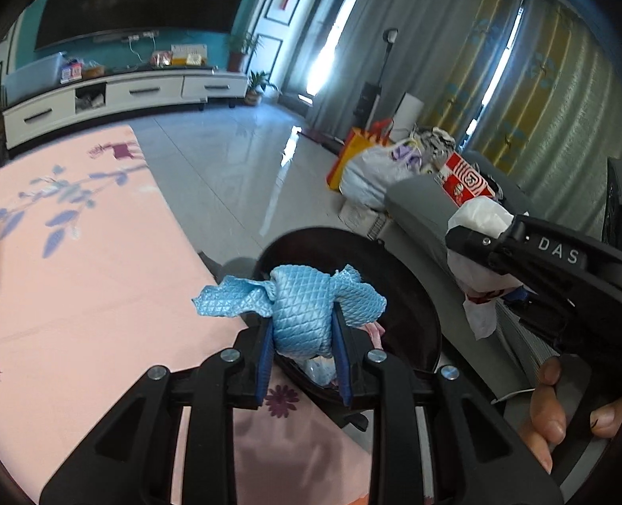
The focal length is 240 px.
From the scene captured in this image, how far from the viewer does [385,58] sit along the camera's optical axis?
1285mm

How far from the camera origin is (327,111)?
1942 mm

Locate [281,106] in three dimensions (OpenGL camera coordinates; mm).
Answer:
(-322, 1650, -2373)

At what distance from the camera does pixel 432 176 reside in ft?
2.59

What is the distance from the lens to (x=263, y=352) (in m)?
0.08

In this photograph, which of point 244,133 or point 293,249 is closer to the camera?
point 293,249

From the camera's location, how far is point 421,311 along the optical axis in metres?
0.29

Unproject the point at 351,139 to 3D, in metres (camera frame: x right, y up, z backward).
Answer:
(0.212, 0.573, -1.136)

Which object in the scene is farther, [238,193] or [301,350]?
[238,193]

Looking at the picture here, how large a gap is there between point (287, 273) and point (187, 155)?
1274 millimetres

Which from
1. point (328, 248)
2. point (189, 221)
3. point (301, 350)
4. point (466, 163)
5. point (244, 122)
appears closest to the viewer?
point (301, 350)

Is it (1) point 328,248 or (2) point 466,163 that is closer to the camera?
(1) point 328,248

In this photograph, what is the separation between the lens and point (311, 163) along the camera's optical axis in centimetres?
149.0

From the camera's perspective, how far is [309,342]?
100mm

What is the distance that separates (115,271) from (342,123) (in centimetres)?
216.3

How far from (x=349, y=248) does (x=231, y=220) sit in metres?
0.66

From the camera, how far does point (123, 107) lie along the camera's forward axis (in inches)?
42.25

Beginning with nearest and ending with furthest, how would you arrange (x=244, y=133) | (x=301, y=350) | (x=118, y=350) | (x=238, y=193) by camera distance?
(x=301, y=350)
(x=118, y=350)
(x=238, y=193)
(x=244, y=133)

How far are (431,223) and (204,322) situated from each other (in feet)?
1.97

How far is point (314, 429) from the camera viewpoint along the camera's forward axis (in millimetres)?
146

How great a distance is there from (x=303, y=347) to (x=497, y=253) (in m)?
0.11

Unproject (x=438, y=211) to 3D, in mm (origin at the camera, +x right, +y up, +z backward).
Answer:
(365, 114, -618)

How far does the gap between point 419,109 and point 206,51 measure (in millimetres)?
1782
